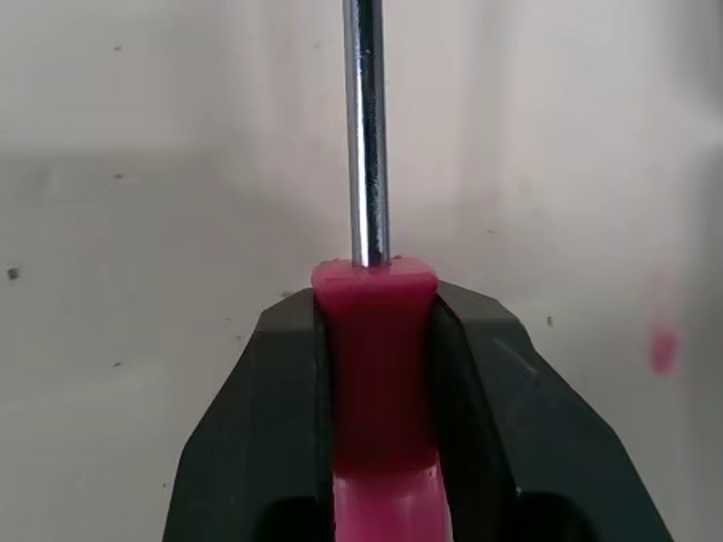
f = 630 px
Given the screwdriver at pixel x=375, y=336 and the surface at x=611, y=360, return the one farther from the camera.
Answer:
The surface at x=611, y=360.
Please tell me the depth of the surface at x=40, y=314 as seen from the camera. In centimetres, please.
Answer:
9.7cm.
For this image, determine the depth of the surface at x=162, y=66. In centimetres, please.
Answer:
10.2cm.
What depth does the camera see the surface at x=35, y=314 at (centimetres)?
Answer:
9.7cm.
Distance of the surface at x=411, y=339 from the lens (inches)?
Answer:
3.5in.
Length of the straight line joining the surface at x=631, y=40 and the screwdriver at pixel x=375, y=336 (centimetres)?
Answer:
8.9cm.
